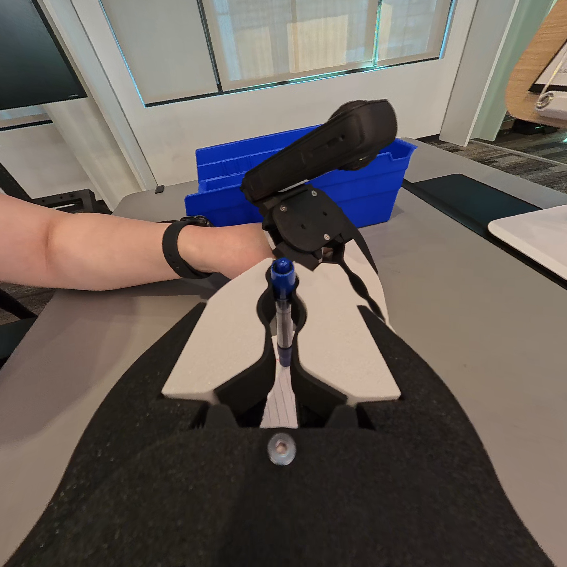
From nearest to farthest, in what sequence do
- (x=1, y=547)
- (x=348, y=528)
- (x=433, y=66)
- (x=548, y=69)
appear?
(x=348, y=528) → (x=1, y=547) → (x=548, y=69) → (x=433, y=66)

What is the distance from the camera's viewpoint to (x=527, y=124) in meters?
2.65

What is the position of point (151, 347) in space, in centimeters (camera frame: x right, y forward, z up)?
(-4.1, 7.5, -2.0)

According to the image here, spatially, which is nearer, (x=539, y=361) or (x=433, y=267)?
(x=539, y=361)

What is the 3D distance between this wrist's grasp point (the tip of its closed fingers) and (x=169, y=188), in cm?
57.1

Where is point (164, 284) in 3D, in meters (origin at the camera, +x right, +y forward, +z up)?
(-0.159, 0.316, -0.001)

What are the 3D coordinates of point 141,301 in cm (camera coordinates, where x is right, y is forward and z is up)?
(-17.8, 29.7, -2.3)

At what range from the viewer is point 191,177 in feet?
8.46

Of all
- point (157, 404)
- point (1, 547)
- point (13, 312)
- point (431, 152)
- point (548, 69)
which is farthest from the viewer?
point (13, 312)

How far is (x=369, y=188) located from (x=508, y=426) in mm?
267

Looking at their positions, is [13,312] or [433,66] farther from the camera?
[433,66]

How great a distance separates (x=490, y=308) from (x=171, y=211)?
532mm

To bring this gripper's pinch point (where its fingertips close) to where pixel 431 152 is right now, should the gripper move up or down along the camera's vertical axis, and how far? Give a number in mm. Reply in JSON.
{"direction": "up", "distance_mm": 290}

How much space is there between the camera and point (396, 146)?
0.32 m

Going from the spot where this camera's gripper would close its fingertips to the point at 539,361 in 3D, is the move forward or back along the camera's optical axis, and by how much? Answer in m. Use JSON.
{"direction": "forward", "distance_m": 0.045}

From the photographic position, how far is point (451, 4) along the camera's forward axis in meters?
2.19

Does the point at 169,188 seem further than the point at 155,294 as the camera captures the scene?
Yes

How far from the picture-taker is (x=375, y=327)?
0.275 feet

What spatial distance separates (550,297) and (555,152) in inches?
130.91

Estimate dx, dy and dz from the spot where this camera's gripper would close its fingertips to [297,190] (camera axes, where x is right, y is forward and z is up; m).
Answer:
(0.012, 0.054, 0.067)

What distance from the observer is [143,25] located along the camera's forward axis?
1.89 meters

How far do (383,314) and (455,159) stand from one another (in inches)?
19.55

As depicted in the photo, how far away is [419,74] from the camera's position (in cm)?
246.1

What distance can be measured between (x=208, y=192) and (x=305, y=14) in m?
2.87

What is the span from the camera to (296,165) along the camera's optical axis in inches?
6.02

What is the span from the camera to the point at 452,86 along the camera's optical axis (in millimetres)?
2591

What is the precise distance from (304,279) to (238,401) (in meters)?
0.06
